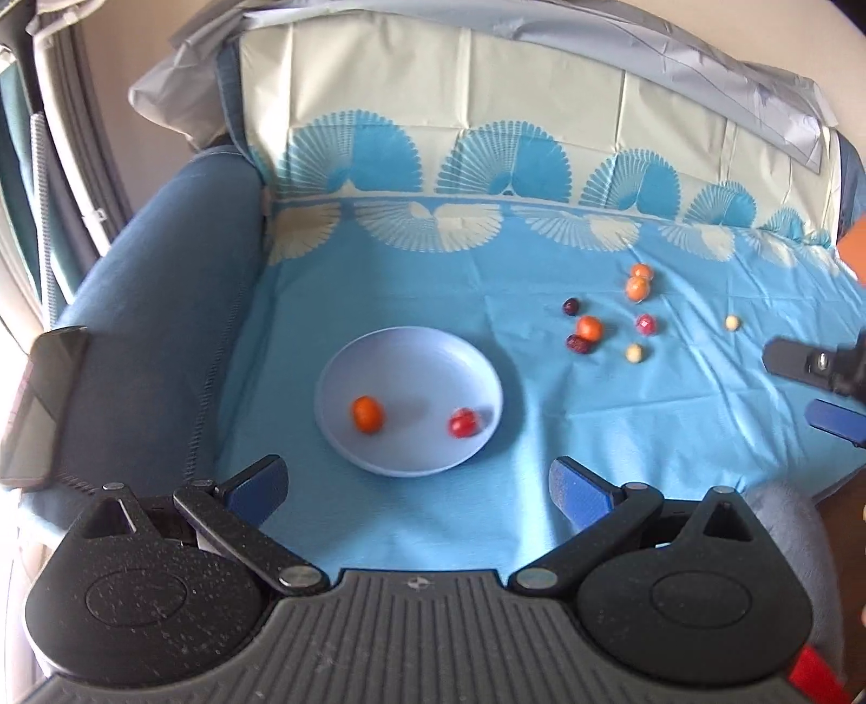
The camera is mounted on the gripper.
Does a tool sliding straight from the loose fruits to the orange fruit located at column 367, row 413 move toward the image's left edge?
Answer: yes
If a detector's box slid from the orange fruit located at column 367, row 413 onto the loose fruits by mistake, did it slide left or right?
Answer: right
